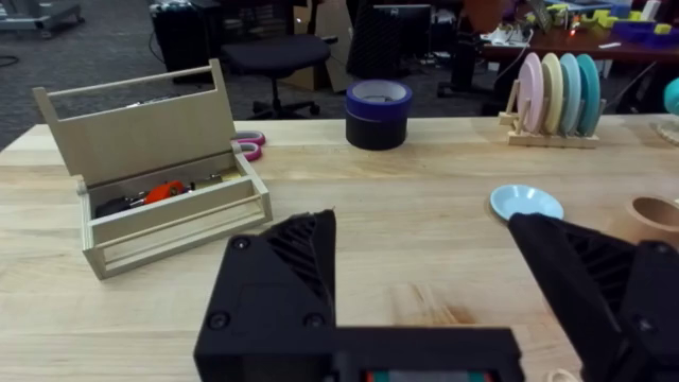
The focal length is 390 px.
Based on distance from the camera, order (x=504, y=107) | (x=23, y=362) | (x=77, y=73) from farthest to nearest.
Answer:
(x=77, y=73) → (x=504, y=107) → (x=23, y=362)

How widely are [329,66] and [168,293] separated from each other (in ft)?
8.96

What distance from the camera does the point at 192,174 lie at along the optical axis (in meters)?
0.48

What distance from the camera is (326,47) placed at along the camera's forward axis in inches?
80.48

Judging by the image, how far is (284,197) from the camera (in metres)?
0.49

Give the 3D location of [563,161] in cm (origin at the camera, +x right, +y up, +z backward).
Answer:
(32.3, 4.7, -54.9)

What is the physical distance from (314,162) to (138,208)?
0.24 metres

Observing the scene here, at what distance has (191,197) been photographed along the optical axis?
42.3 cm

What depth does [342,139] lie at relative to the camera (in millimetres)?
608

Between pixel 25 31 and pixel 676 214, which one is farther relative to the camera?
pixel 25 31

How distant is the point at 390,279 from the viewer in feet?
1.25

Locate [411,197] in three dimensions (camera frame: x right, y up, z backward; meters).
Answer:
(0.094, -0.004, -0.485)

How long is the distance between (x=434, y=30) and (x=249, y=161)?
122.30 inches

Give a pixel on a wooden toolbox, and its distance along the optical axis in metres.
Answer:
[159,181], 0.469 metres

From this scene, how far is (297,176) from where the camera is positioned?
52.5cm

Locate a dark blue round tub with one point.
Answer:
(378, 113)

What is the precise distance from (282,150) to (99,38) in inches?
187.53

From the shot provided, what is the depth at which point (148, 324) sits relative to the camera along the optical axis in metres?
0.34

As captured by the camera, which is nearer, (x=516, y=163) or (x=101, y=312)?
(x=101, y=312)
